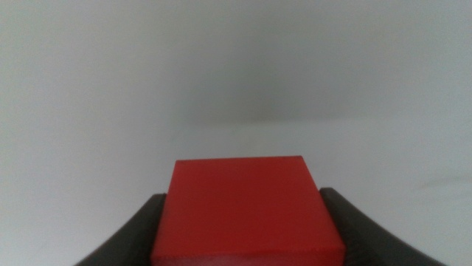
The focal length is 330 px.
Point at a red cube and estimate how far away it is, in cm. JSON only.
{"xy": [246, 217], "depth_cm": 10.1}
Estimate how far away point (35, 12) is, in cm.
15.1
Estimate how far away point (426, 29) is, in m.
0.171
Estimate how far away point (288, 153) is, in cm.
18.4
